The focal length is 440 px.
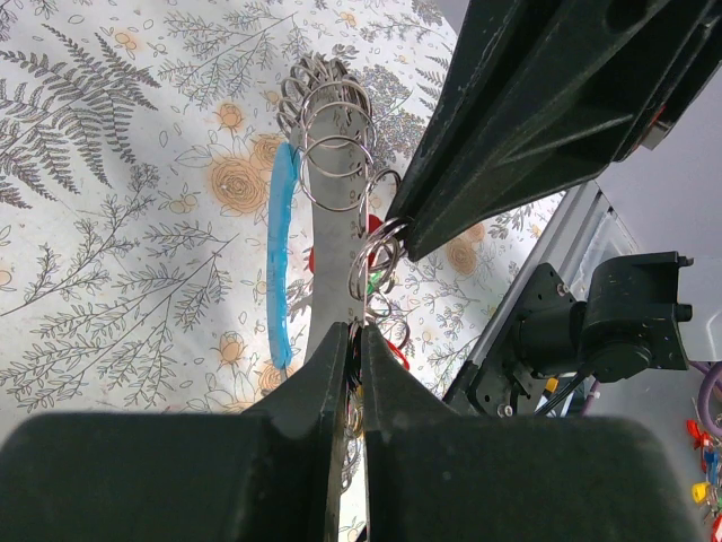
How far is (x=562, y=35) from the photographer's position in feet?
0.34

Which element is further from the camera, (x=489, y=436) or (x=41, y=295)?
(x=41, y=295)

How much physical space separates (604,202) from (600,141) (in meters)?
0.55

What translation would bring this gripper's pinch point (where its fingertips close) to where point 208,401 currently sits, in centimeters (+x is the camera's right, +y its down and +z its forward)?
(-9.2, 5.8, 11.9)

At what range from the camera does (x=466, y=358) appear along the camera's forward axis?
39.6 cm

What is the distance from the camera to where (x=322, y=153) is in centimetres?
14.3

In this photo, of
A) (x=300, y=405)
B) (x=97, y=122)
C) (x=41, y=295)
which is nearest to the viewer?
(x=300, y=405)

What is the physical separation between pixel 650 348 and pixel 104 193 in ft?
1.27

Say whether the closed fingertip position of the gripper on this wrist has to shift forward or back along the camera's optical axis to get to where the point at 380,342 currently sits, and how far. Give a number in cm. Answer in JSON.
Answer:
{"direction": "back", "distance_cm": 2.4}

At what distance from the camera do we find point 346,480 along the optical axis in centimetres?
30.2

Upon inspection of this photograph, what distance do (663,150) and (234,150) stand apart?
0.54 m

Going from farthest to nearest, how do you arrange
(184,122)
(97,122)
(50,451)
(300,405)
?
(184,122) → (97,122) → (300,405) → (50,451)

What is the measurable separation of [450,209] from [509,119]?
0.094 ft

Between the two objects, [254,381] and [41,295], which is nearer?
[41,295]

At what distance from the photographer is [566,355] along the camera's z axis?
1.252ft

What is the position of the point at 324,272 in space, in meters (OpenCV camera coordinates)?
(-0.014, -0.001, 0.150)

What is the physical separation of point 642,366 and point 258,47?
0.39m

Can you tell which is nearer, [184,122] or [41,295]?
[41,295]

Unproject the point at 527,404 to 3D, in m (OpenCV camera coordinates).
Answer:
(0.152, 0.119, 0.407)

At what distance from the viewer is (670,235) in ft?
2.02

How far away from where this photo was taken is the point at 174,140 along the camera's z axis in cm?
30.0

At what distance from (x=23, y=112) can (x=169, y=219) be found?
99 mm

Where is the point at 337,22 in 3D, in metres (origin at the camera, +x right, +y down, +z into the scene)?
(-0.025, -0.247, 0.423)

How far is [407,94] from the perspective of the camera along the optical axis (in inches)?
17.74

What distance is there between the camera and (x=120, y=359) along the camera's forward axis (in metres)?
0.25

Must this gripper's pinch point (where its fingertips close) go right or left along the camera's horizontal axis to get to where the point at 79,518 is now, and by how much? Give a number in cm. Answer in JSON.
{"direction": "left", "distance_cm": 1.6}

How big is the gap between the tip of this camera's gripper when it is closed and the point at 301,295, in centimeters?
17.8
